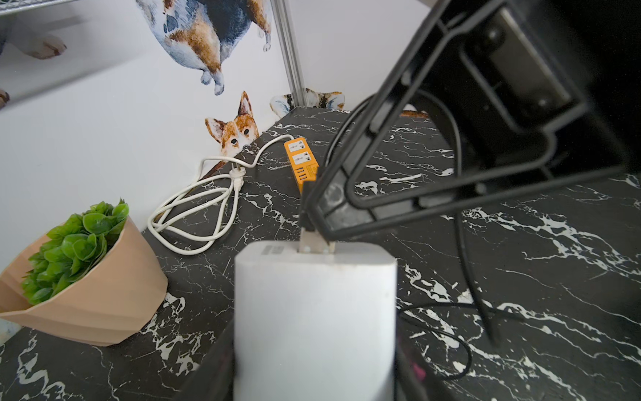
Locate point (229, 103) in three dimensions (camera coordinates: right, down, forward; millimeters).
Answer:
(-227, -229, 597)

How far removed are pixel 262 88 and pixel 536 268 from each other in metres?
0.67

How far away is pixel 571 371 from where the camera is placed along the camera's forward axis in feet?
0.76

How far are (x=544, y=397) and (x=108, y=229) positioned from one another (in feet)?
1.49

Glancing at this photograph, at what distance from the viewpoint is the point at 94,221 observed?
0.27 metres

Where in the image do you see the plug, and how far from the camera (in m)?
(311, 241), 0.077 m

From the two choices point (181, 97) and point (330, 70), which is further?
point (330, 70)

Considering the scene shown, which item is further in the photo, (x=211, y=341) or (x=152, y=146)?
(x=152, y=146)

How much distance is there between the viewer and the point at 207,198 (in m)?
0.50

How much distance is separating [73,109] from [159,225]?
0.21 meters

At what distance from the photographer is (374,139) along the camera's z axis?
0.241ft

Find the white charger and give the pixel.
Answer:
[312,315]

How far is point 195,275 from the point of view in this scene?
373mm

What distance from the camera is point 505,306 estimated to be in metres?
0.28

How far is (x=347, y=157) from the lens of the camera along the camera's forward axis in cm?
7.4

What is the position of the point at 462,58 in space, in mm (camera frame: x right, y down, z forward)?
(40, -38, 68)

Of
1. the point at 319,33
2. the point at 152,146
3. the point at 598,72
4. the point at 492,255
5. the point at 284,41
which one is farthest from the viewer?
the point at 284,41

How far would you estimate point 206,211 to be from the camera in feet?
1.55

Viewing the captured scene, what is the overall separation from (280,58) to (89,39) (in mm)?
434
